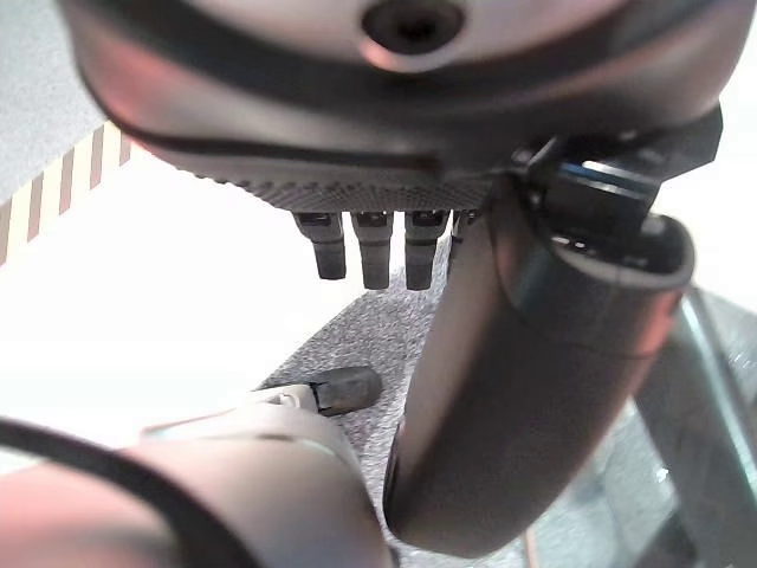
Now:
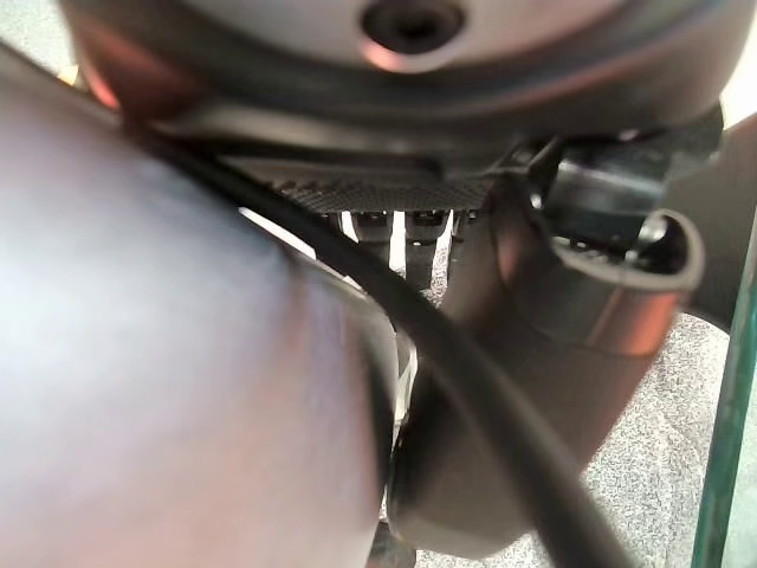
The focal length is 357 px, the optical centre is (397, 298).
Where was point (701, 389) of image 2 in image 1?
hidden
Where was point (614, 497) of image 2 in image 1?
hidden
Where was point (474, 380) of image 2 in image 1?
on the gripper
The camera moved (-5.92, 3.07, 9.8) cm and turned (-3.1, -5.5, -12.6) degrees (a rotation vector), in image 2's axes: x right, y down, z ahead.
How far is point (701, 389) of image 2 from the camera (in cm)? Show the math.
In image 1: hidden, so can't triangulate
Estimated depth ≈ 56.8 cm
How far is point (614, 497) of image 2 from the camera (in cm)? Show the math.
In image 1: hidden, so can't triangulate
Estimated depth ≈ 51.8 cm
